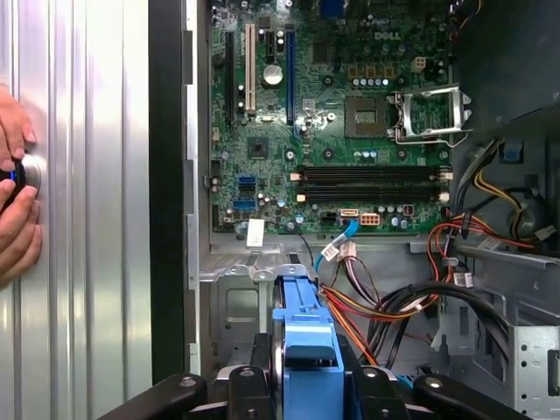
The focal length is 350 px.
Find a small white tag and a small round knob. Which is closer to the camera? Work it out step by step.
Small white tag: at (255, 232), depth ≈ 29.2 cm
Small round knob: at (26, 172), depth ≈ 36.2 cm
Comparison: 29.2 < 36.2
Closer: small white tag
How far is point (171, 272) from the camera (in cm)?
19.7
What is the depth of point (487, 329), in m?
0.259
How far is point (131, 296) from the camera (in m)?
0.374
